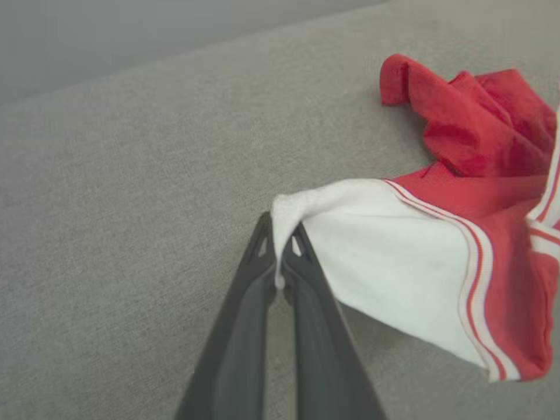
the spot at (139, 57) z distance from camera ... 49.3 centimeters.
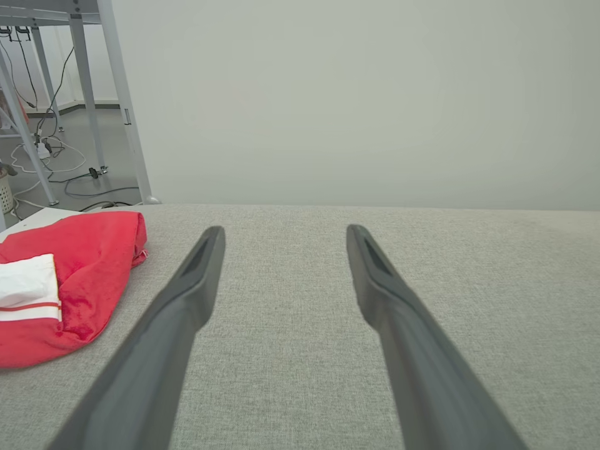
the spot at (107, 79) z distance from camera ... 243.1 centimeters.
